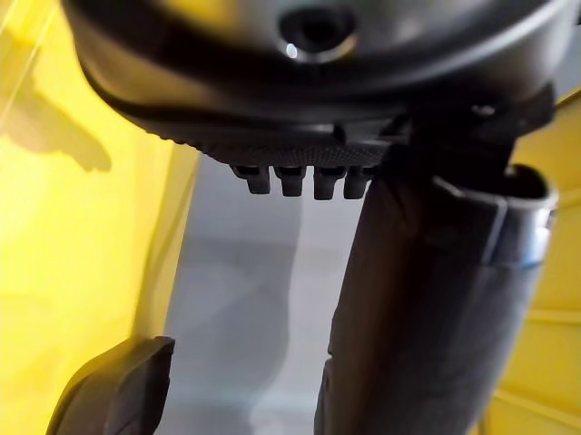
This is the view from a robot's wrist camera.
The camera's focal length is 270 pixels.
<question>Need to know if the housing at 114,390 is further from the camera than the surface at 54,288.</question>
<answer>Yes.</answer>
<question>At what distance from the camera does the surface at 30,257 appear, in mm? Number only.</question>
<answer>163</answer>
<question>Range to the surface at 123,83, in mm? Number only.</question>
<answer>50</answer>
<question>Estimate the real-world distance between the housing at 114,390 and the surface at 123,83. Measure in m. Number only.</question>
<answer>0.31</answer>
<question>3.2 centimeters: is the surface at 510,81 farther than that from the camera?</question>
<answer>Yes.</answer>
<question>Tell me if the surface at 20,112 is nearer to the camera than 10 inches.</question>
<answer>Yes.</answer>
